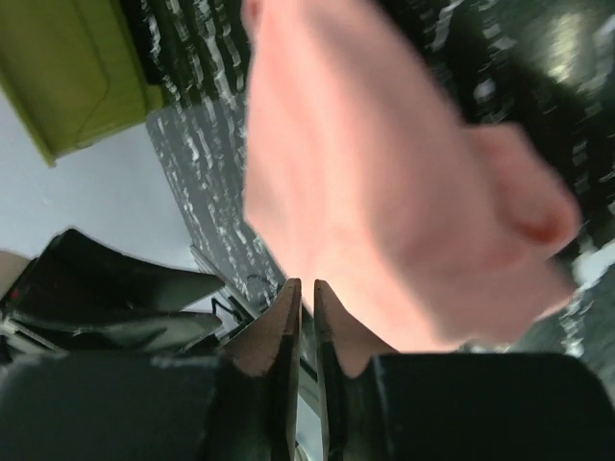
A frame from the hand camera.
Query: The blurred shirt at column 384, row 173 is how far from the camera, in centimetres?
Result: Approx. 17.6 cm.
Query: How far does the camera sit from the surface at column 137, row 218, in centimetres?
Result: Approx. 80.7 cm.
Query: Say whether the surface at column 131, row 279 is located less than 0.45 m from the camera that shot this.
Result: Yep.
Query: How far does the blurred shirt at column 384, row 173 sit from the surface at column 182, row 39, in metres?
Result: Approx. 0.309 m.
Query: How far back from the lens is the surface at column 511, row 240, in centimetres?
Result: Approx. 15.6 cm.
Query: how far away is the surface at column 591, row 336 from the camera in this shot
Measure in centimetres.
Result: Approx. 16.7 cm.
